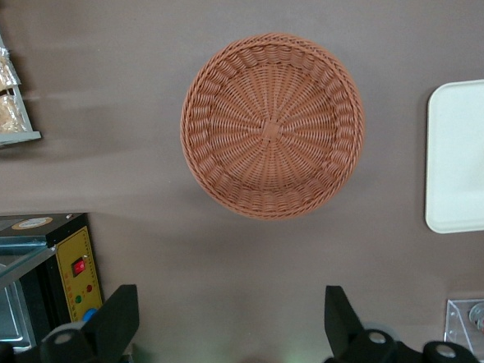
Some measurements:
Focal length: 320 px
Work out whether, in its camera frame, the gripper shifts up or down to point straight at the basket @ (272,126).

up

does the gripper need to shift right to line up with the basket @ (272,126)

Yes.

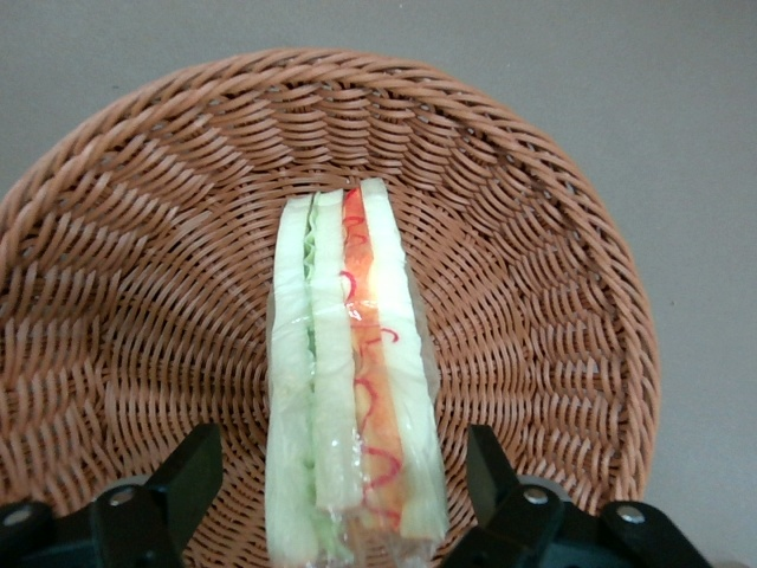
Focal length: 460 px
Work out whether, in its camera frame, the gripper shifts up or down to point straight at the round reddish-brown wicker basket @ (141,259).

up

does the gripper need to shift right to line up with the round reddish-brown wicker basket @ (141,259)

No.

